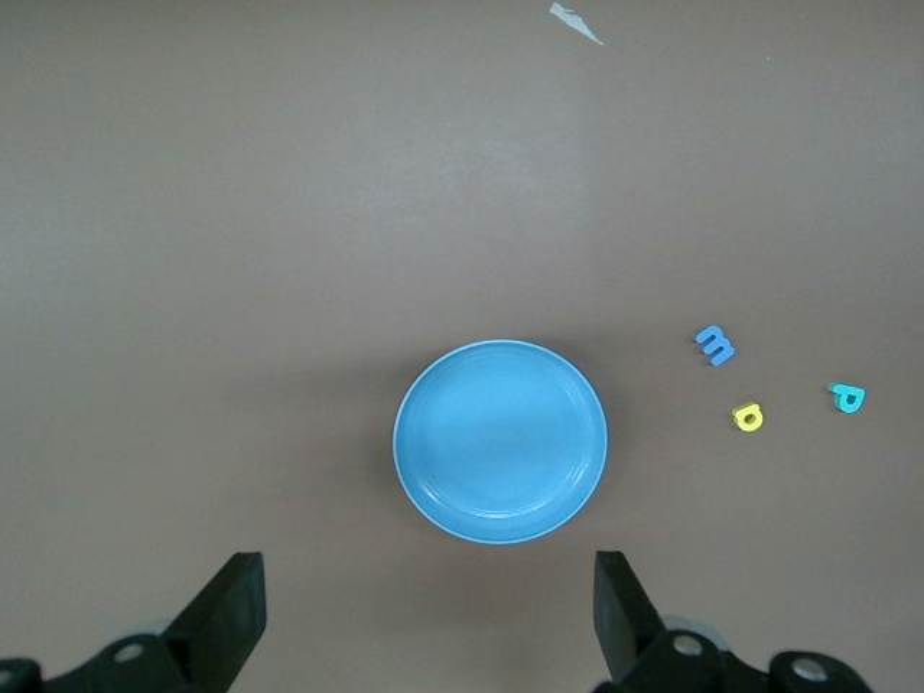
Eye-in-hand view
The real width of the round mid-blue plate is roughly 7.7 inches.
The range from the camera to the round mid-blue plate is 20.9 inches.
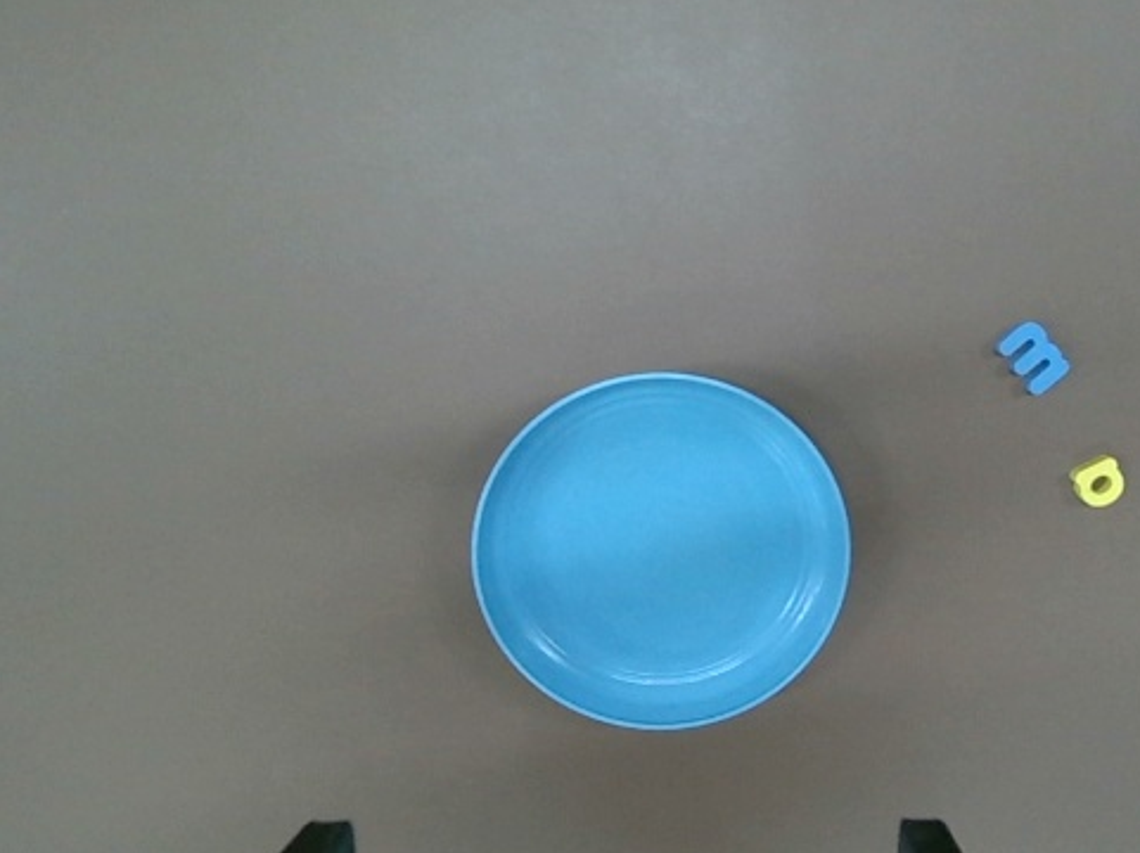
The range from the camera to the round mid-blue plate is 19.5 inches.
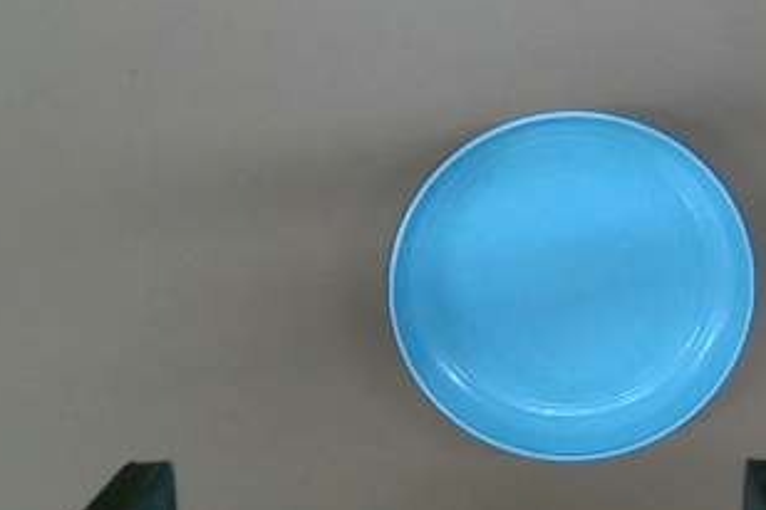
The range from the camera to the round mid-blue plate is 21.0 inches.
